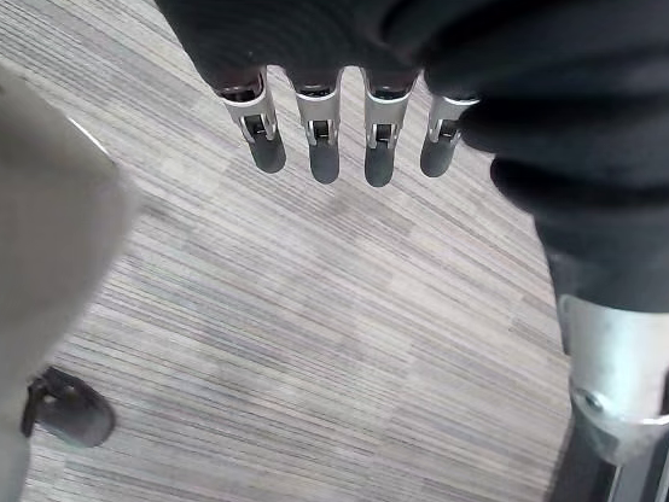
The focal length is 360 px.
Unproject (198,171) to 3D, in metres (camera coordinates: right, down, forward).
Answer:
(-0.206, -0.121, 0.590)

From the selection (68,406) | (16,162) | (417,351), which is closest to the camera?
(16,162)

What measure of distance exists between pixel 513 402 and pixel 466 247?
362 millimetres

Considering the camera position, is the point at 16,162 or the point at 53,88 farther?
the point at 53,88

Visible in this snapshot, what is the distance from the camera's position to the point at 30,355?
0.636ft

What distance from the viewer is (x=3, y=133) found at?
0.17 metres

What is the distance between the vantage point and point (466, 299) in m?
0.74

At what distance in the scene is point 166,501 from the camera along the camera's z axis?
55.3 cm

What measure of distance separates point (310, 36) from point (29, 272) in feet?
0.58

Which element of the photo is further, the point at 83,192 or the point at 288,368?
the point at 288,368

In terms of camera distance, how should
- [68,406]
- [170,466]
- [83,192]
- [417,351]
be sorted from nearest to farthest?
[83,192] → [68,406] → [170,466] → [417,351]

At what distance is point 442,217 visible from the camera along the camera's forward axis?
2.385ft

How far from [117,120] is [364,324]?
49.6 cm

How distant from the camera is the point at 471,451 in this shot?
2.394 feet

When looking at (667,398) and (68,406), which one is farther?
(68,406)

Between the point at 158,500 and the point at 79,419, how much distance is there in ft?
0.56

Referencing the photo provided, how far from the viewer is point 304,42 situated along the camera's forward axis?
0.259 ft

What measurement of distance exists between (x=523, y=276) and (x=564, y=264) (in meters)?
0.81

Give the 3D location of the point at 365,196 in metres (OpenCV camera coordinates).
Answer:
(0.059, -0.101, 0.678)

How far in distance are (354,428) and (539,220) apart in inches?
26.52

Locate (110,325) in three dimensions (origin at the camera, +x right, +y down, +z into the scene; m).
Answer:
(-0.316, 0.106, 0.548)

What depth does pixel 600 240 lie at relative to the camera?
0.199 ft

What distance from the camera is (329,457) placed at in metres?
0.64
